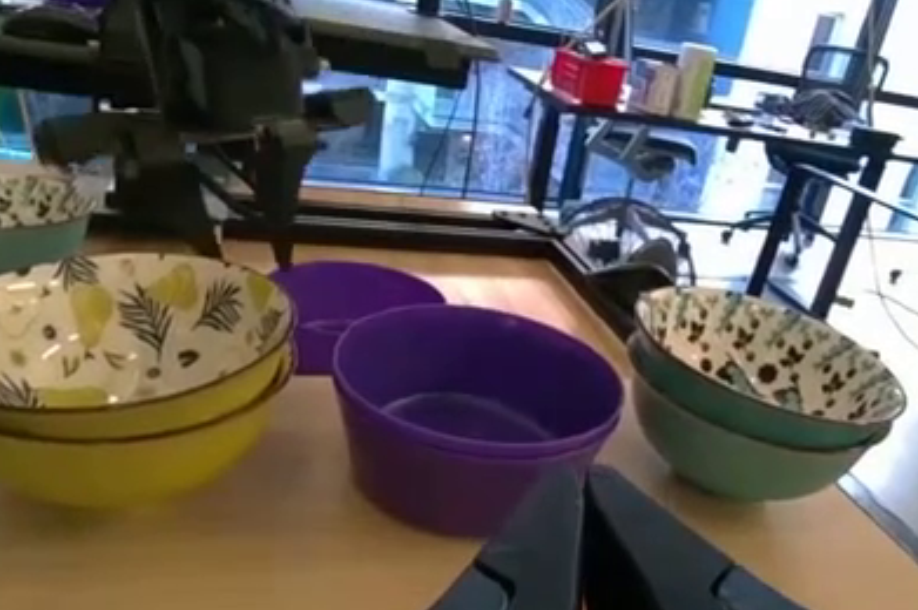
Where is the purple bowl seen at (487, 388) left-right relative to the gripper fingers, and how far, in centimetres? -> 2.4 cm left.
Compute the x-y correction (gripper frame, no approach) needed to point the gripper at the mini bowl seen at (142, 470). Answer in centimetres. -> 12.7 cm left, then 5.7 cm down.
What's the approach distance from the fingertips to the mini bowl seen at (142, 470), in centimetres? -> 11.3 cm.
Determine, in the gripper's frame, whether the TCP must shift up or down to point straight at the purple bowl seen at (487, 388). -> Down.
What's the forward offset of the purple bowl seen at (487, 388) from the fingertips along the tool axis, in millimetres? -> 240 mm.
